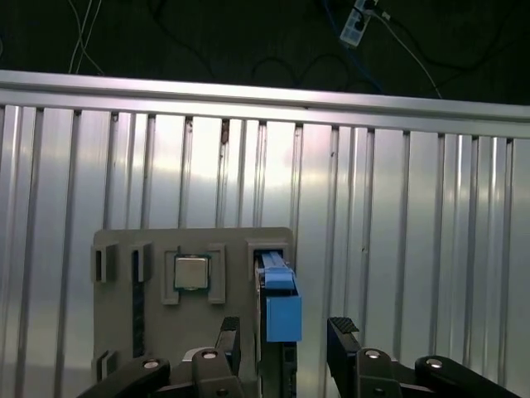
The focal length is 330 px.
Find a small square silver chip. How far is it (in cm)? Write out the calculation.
Location: (190, 272)
Edges: (191, 290), (192, 255)
Size in pixels = √((192 - 191)² + (290 - 255)²) = 35 px
Physical size ≈ 3.5 cm
Distance = focal length × physical size / size in pixels = 330 × 3.5 / 35 = 33.0 cm
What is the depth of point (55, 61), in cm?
119.0
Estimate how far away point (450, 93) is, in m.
1.222
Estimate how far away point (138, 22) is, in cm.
119.1
